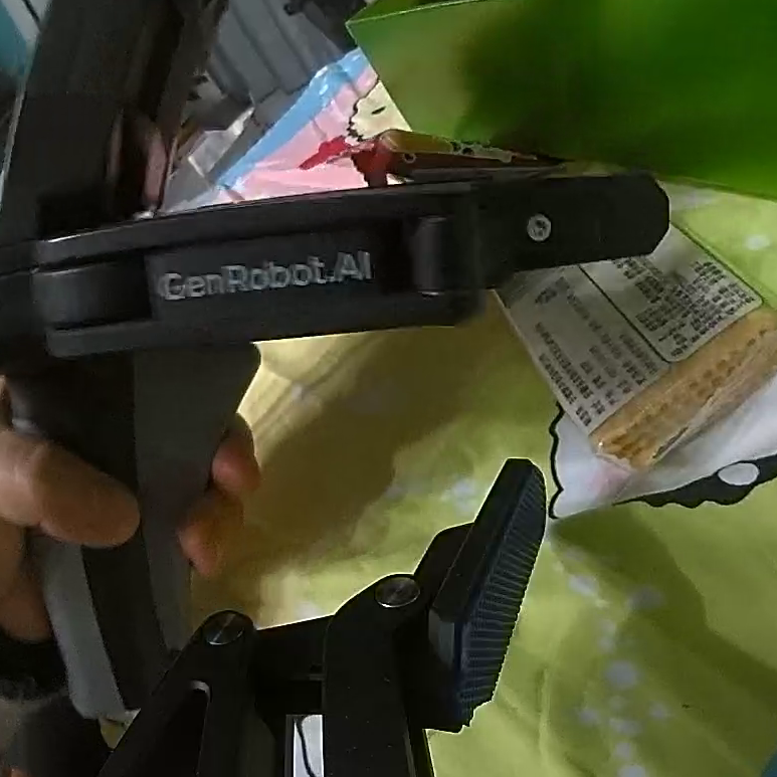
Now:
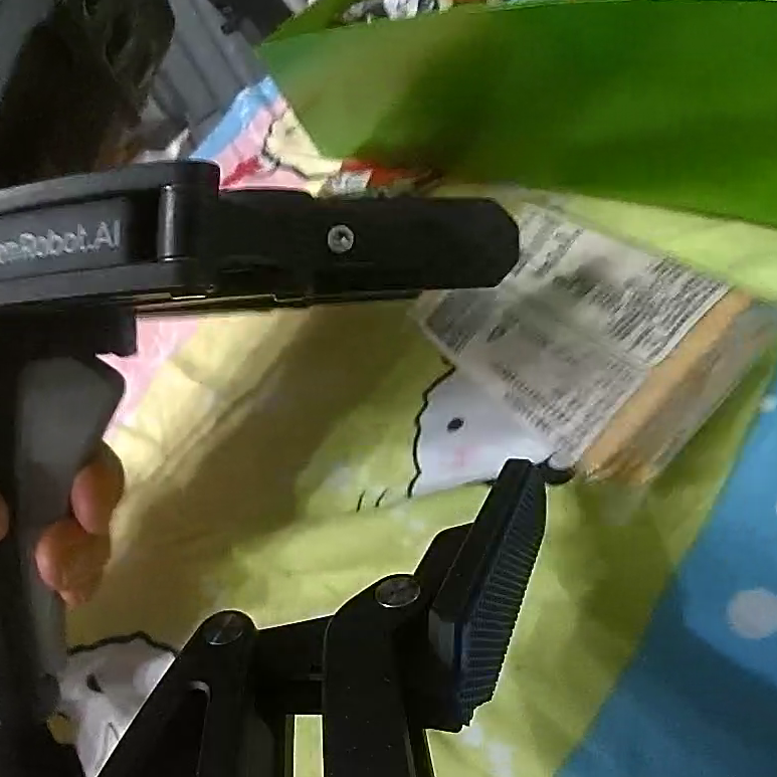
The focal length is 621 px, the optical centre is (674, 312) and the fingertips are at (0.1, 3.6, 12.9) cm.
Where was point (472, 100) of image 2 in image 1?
[589, 82]
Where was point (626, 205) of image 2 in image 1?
[765, 202]
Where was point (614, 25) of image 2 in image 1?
[760, 11]
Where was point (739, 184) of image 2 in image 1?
out of view
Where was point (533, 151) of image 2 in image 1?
[659, 139]
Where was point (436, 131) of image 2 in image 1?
[546, 112]
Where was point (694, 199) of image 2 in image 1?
out of view
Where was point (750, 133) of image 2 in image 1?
out of view
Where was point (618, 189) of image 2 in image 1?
[752, 185]
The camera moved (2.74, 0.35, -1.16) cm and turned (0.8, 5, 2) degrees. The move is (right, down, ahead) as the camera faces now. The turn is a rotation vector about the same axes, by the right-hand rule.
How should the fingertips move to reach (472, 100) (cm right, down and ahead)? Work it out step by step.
In image 1: (589, 82)
Lens distortion: too large to triangulate
Estimated depth ≈ 18.2 cm
Right of the camera ≈ -6.4 cm
Down from the camera ≈ -6.8 cm
Offset = (right, down, depth) - fingertips = (-6.4, -6.8, 18.2) - (0.1, 3.6, 12.9) = (-6.5, -10.4, 5.3) cm
Would closing now pinch that exact spot? no
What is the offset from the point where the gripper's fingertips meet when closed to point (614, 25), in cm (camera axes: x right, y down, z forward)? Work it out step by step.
In image 1: (760, 11)
Lens distortion: too large to triangulate
Estimated depth ≈ 13.7 cm
Right of the camera ≈ -1.4 cm
Down from the camera ≈ -6.9 cm
Offset = (right, down, depth) - fingertips = (-1.4, -6.9, 13.7) - (0.1, 3.6, 12.9) = (-1.5, -10.5, 0.8) cm
Would closing now pinch that exact spot? no
